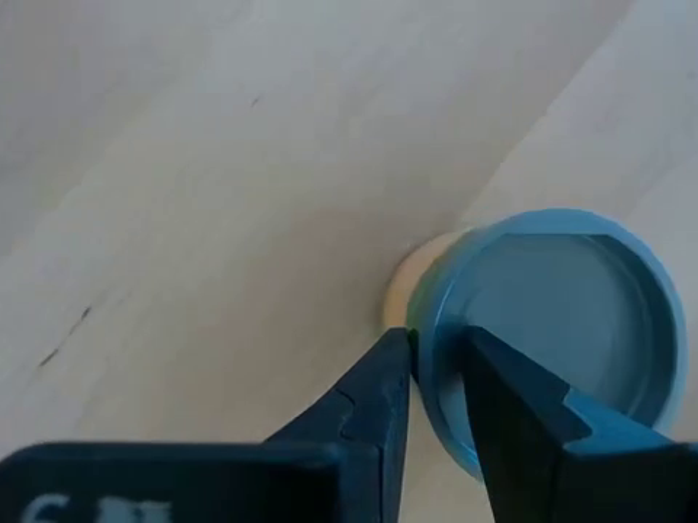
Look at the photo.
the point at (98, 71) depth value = 5.3 inches.
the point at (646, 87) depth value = 5.7 inches.
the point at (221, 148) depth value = 5.4 inches.
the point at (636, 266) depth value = 4.5 inches.
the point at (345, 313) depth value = 5.7 inches.
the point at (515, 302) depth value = 4.4 inches.
